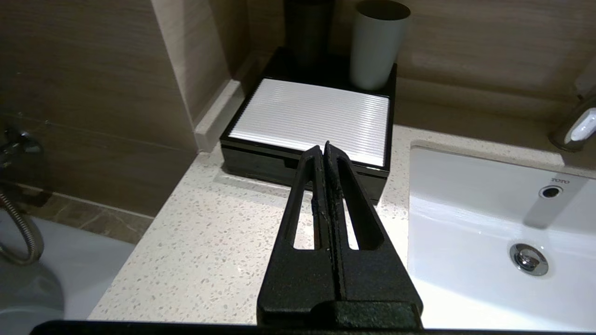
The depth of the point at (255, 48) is 0.58m.
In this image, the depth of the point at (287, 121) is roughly 0.41m.
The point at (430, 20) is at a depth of 0.46m.
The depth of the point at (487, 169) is 0.49m.
